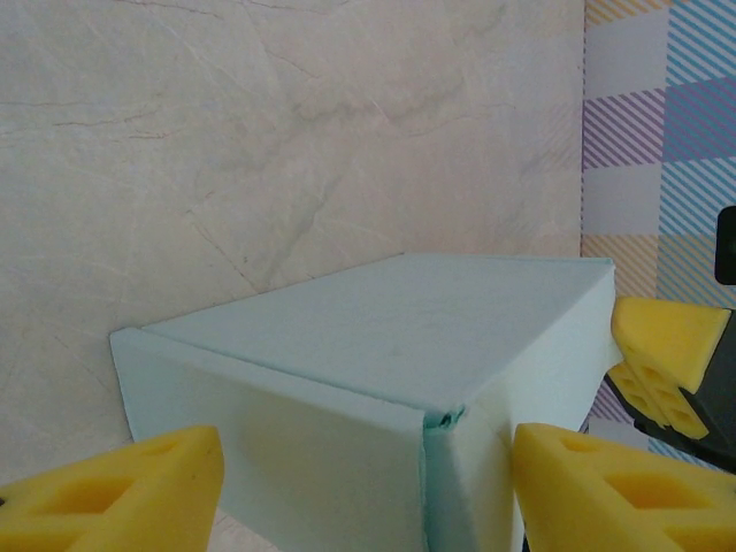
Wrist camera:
Question: Which direction, up or down in its own view, must the hand go to point right at the paper box at column 366, row 391? Reply in plain English.
Answer: It has to go up to point at the paper box at column 366, row 391.

